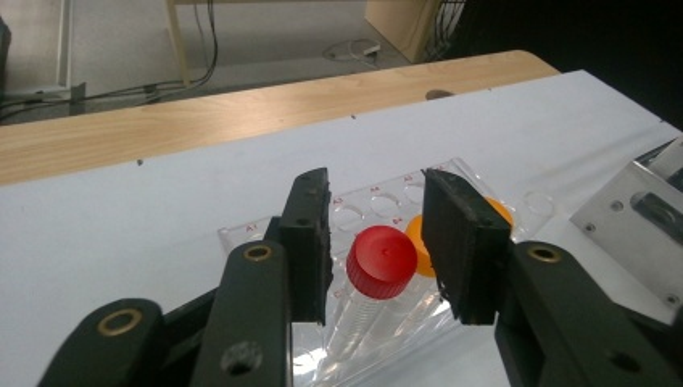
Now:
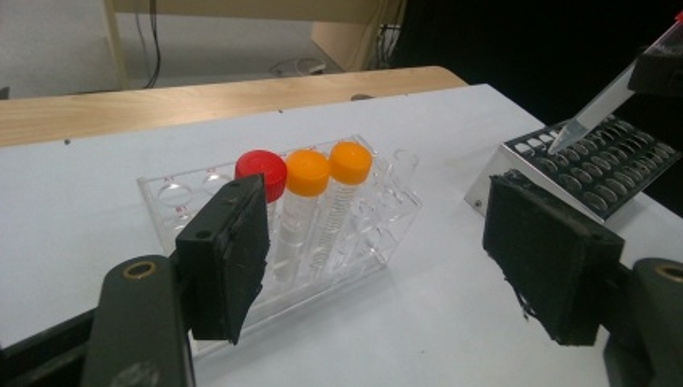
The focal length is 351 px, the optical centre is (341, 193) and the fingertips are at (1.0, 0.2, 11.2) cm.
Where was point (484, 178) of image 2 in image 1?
[600, 199]
